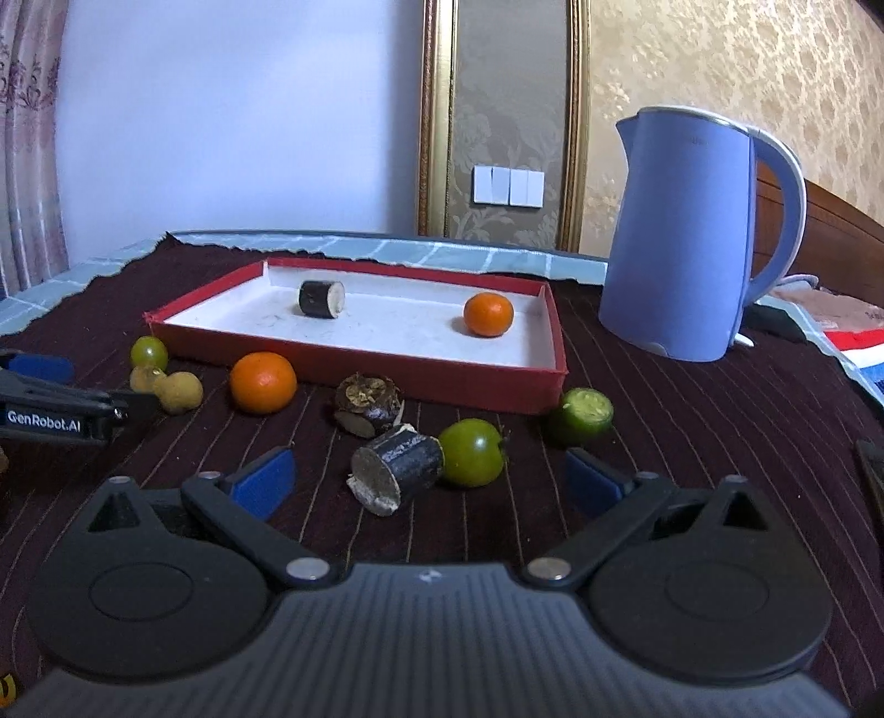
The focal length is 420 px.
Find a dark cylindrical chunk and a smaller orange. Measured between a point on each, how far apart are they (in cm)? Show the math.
Dark cylindrical chunk: at (322, 298), depth ~ 36.2 cm
Smaller orange: at (488, 315), depth ~ 33.3 cm
Offset across the image ~ 14.5 cm
Depth offset = 36.2 - 33.3 = 2.9 cm
Distance = sqrt(offset across the image**2 + depth offset**2) = sqrt(14.5**2 + 2.9**2) = 14.8 cm
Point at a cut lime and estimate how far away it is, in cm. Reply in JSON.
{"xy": [580, 415], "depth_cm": 21.1}
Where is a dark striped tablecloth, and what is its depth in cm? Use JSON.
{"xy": [690, 419], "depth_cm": 23.9}
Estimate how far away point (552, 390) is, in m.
0.234
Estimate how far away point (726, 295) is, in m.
0.304
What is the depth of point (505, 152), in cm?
88.8
